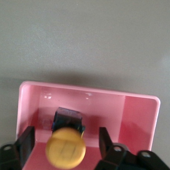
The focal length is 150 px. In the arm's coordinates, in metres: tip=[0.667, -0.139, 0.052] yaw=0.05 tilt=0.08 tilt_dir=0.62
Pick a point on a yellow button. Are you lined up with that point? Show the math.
Yellow button: pixel (65, 147)
Where the gripper would land: (67, 133)
Gap right in the image ~ -0.002 m
Gap up in the image ~ -0.001 m
Image right, in the arm's axes = (cos(yaw), sin(yaw)) = (cos(0.05), sin(0.05)) = (0.999, 0.050)
Image up, in the arm's axes = (-sin(yaw), cos(yaw)) = (-0.050, 0.999)
Move = gap right * image right + gap up * image up = -0.002 * (0.999, 0.050) + (-0.001) * (-0.050, 0.999) = (-0.002, -0.001) m
Goal = tip + move = (0.667, -0.139) + (-0.002, -0.001) = (0.665, -0.140) m
Distance to move = sqrt((-0.002)**2 + (-0.001)**2) = 0.002 m
Lined up (within 0.02 m)? 0.002 < 0.02, so yes
